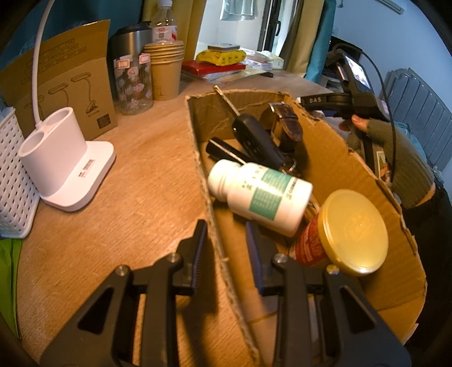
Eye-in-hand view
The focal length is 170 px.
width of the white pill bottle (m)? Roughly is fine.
0.04

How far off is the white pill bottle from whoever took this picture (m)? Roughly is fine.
0.12

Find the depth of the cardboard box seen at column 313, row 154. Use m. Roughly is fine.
0.16

